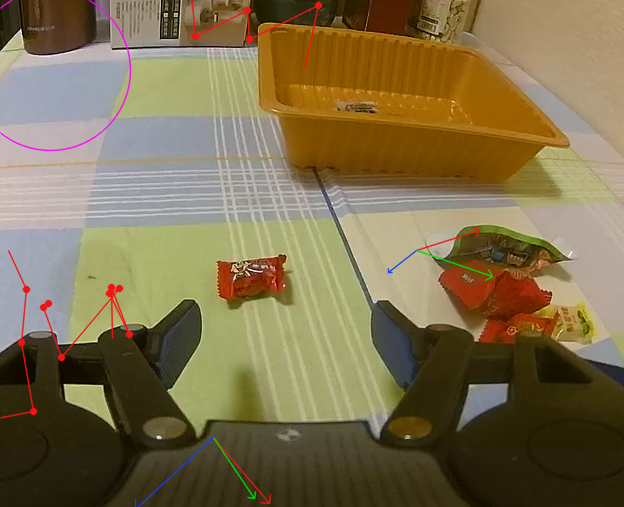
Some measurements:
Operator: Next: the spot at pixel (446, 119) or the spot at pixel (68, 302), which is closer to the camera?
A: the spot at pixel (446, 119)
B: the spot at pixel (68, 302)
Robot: B
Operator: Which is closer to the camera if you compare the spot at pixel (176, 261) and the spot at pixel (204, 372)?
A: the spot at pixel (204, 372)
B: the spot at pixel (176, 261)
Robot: A
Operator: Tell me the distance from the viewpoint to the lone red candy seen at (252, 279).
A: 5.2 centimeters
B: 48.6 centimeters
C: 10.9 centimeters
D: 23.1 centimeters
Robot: D
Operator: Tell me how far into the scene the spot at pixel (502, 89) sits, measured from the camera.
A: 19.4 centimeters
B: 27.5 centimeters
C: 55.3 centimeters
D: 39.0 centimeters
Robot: D
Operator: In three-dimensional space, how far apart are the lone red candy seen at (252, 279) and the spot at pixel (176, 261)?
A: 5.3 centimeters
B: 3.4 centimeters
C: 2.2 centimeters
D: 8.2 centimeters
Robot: A
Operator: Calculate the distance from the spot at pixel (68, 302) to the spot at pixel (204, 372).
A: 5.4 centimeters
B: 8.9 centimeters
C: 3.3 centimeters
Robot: B
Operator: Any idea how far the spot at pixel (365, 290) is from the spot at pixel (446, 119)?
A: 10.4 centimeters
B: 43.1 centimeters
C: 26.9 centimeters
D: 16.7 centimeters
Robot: C
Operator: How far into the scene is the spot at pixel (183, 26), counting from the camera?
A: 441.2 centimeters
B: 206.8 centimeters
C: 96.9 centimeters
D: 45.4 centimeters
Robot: D
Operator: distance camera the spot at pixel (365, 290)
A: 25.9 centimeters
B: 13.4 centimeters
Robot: A
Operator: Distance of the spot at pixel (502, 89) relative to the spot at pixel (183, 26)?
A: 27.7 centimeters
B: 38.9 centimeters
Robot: B
